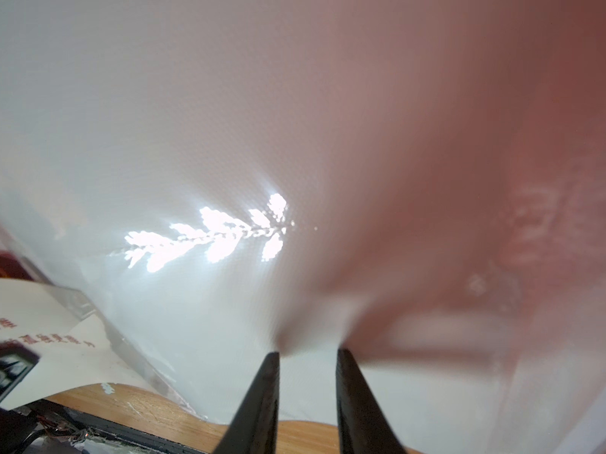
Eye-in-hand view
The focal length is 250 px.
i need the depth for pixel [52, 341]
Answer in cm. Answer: 13.9 centimeters
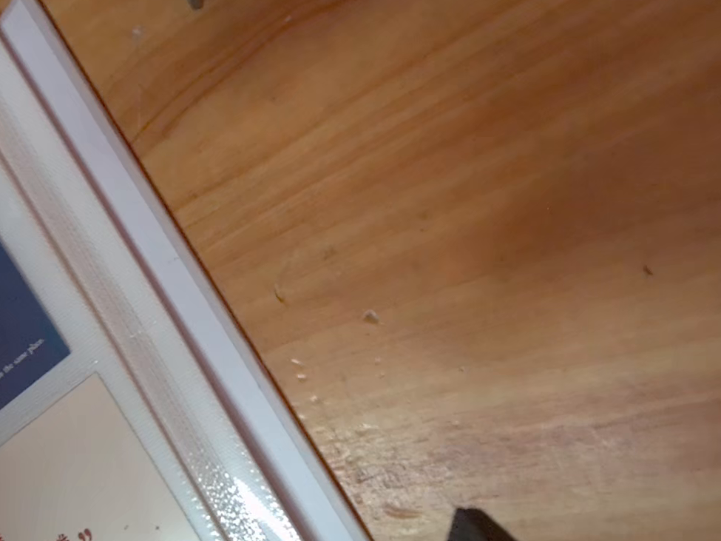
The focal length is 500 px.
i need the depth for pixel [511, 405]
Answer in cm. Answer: 15.4 centimeters
